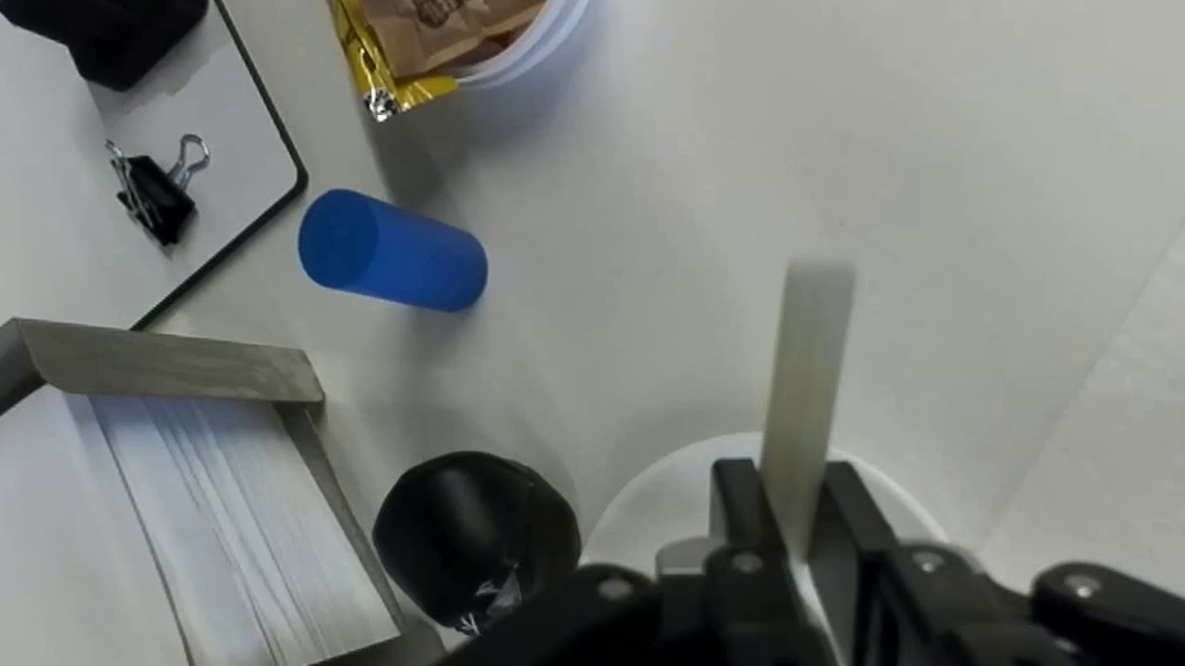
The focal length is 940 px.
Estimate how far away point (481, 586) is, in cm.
26.9
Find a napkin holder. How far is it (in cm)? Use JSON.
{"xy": [180, 368], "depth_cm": 30.0}
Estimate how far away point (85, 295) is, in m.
0.40
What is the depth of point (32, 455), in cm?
27.9
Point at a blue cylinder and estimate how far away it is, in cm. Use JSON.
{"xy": [395, 251], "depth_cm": 28.2}
